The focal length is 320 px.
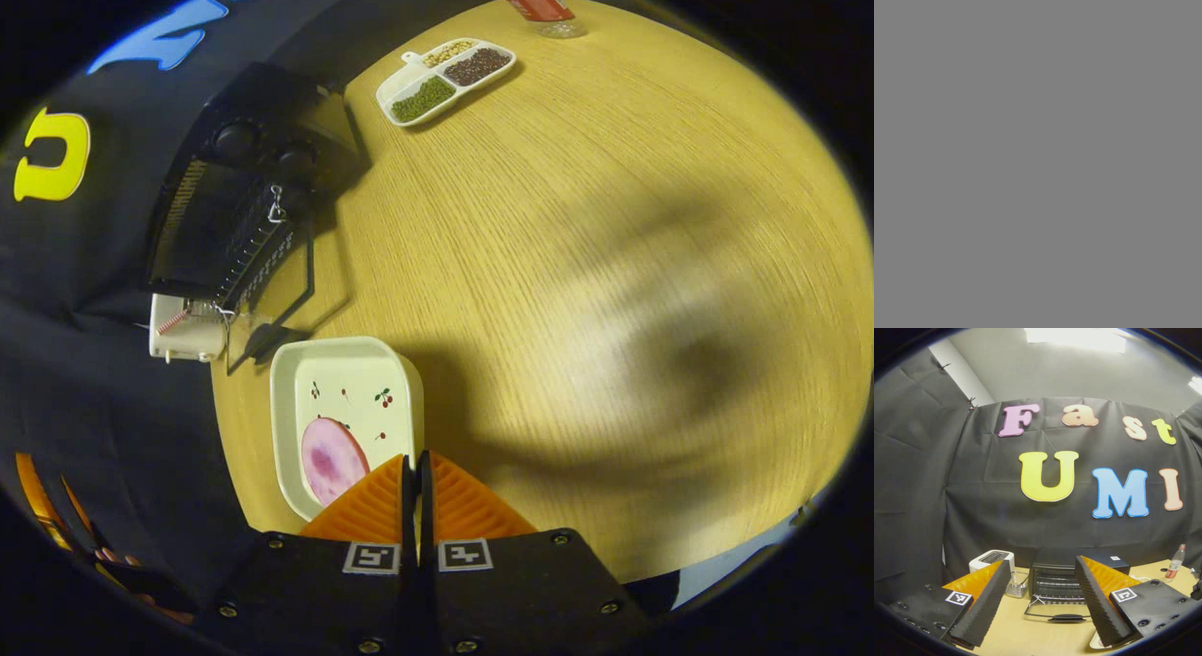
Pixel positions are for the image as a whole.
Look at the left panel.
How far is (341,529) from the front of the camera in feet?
0.25

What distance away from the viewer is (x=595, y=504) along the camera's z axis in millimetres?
130

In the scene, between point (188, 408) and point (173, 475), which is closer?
point (173, 475)

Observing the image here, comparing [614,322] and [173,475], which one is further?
[173,475]

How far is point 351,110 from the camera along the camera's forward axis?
324 mm

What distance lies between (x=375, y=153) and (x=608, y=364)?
302mm

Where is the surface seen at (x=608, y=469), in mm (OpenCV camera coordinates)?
(93, 84, 131)

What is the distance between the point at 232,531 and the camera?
0.50 meters

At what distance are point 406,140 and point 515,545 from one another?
0.33 metres

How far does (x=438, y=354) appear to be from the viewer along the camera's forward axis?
0.21 meters

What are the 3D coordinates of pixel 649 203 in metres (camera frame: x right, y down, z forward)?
(0.120, -0.077, 0.130)

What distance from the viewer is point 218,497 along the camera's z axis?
1.782 ft

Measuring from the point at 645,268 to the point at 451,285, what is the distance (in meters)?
0.12

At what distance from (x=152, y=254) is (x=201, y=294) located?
0.11 m

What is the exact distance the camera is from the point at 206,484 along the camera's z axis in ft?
1.80

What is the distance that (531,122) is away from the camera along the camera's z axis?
0.568 feet

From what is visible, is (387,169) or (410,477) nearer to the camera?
(410,477)
